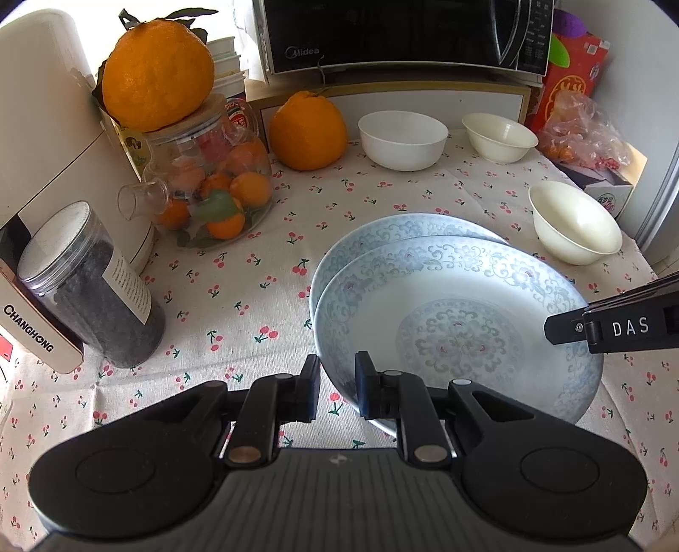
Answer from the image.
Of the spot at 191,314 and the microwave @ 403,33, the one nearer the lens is the spot at 191,314.
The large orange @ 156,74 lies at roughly 16 centimeters from the camera.
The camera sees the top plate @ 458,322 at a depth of 19 centimeters.
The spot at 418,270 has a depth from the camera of 21 centimeters.
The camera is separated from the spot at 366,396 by 10 centimeters.
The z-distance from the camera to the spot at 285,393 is 10 centimeters.
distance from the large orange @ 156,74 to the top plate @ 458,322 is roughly 27 centimeters
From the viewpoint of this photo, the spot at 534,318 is 18 centimeters away.
